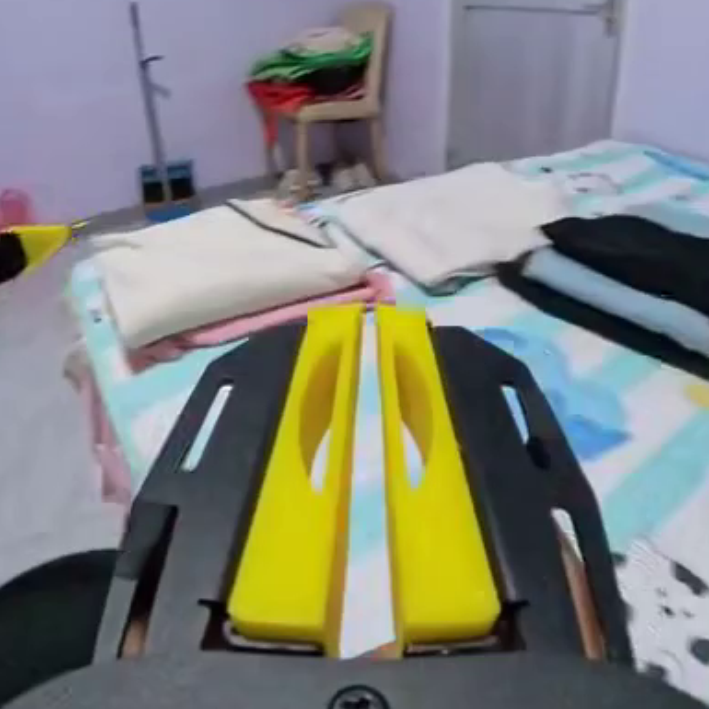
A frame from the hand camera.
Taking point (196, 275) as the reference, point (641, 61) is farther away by 2 ft.
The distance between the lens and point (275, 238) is 3 ft.
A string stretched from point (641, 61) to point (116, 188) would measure 8 ft.
